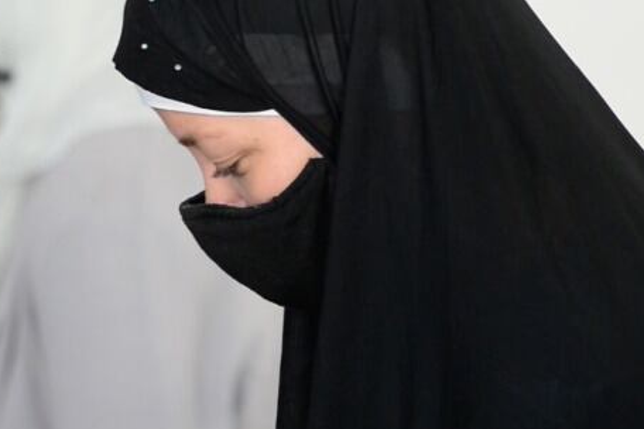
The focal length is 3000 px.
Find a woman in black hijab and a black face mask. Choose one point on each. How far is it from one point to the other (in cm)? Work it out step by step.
Woman in black hijab: at (413, 325), depth ≈ 160.2 cm
Black face mask: at (270, 237), depth ≈ 166.7 cm
Difference across the image ≈ 9.2 cm
Depth difference = 166.7 - 160.2 = 6.5 cm
Distance = sqrt(difference across the image^2 + depth difference^2) = sqrt(9.2^2 + 6.5^2) = 11.3 cm
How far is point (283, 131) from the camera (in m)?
1.645
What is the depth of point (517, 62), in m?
1.600
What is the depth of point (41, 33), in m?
2.227
